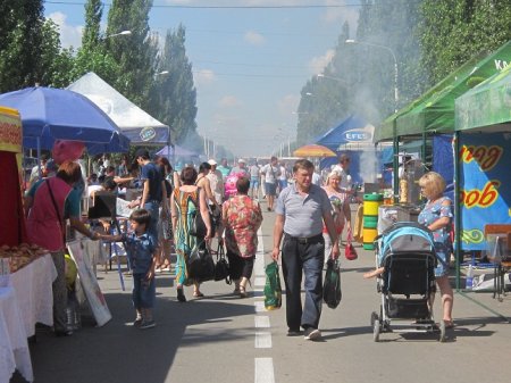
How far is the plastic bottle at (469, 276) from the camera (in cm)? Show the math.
Edge pixels: (470, 263), (469, 289)
Real size ≈ 37.0 cm
Size in the image = √((470 − 469)² + (289 − 263)²) = 26 px
Focal length ≈ 970 px
Distance from the camera = focal length × real size / size in the image = 970 × 37.0 / 26 = 1380.4 cm
